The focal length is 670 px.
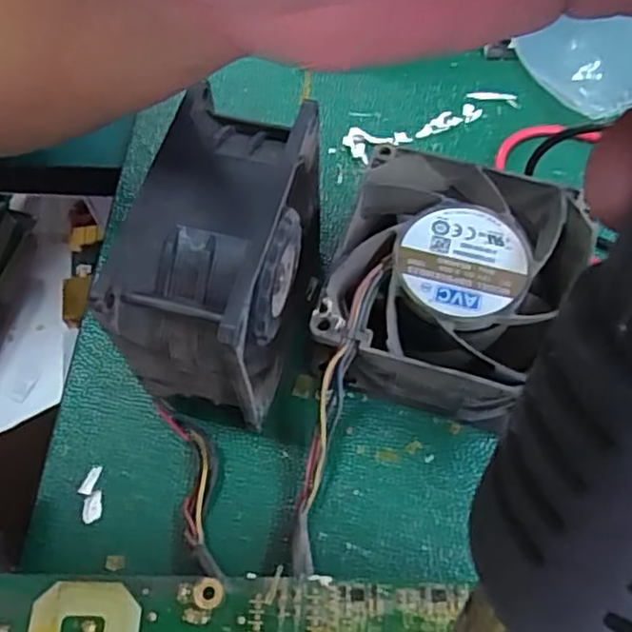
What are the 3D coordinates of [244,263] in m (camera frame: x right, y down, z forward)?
(-0.018, -0.013, 0.170)

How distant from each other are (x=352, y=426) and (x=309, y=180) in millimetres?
85

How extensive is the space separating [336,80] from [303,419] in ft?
0.526

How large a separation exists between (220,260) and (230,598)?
88 mm

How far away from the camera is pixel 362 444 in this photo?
22.9 centimetres

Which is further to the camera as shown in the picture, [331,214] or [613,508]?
[331,214]

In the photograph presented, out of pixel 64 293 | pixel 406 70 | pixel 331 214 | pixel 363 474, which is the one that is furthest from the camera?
pixel 64 293

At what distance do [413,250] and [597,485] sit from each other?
0.161 m

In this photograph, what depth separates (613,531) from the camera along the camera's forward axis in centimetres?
6.2

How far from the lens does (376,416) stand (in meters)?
0.234

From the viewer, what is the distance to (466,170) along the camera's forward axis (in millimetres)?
237

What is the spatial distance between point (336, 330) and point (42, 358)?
0.782m

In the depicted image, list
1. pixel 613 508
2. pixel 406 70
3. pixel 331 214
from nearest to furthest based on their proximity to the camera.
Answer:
1. pixel 613 508
2. pixel 331 214
3. pixel 406 70

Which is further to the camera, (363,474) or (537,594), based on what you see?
(363,474)

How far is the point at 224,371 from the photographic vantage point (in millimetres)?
184

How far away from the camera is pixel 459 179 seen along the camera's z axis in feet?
0.786

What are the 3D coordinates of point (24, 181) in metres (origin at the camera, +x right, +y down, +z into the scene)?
(-0.129, -0.060, 0.297)

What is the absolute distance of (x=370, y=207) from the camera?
236mm

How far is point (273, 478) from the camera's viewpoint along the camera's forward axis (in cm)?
22.4

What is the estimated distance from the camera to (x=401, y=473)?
22.5cm

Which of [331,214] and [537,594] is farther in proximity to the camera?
[331,214]

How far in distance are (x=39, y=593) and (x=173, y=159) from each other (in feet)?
0.399

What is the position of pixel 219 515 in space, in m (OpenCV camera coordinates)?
(-0.032, 0.066, 0.221)
